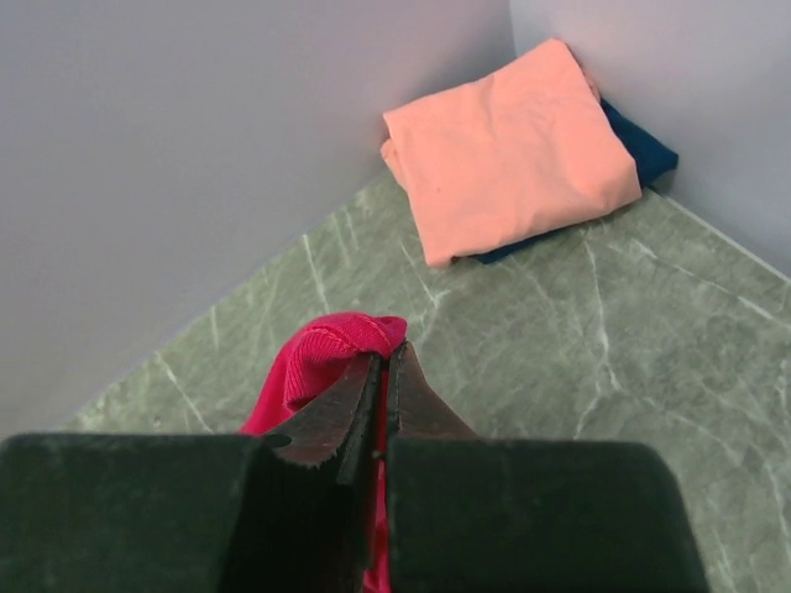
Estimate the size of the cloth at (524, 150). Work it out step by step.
Physical size ≈ 21.9 cm
Endpoints: (409, 202), (603, 115)
Size in the image = sqrt((603 - 409)^2 + (202 - 115)^2) = 213 px
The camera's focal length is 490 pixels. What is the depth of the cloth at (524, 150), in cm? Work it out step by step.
Distance = focal length * physical size / size in the image = 490 * 21.9 / 213 = 50.4 cm
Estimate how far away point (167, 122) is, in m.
0.45
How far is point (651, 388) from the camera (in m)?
0.43
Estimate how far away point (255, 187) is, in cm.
54.7
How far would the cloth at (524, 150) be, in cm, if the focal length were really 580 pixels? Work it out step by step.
Distance = focal length * physical size / size in the image = 580 * 21.9 / 213 = 59.6 cm
